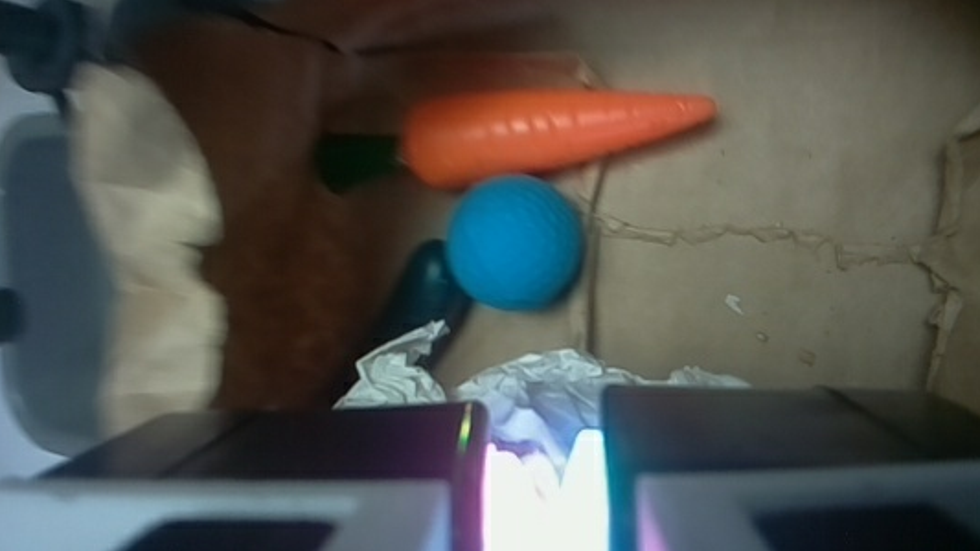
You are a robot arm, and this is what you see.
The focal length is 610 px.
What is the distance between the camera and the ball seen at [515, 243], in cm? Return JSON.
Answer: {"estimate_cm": 16.5}
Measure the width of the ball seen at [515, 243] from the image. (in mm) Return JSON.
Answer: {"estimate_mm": 40}
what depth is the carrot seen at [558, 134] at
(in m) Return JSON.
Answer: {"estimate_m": 0.176}
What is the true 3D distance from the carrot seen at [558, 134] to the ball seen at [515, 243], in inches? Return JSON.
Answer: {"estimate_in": 1.4}
